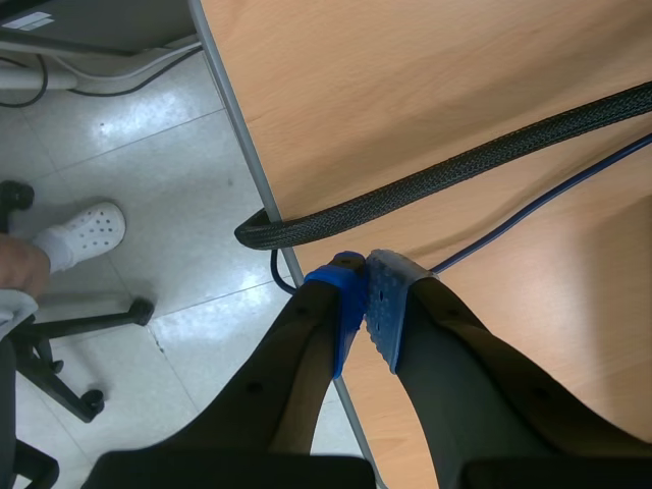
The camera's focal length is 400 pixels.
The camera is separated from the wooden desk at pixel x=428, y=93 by 23 centimetres.
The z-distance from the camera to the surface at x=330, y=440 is 126 centimetres.
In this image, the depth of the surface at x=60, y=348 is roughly 116 centimetres.
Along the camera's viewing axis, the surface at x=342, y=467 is 5 centimetres out.
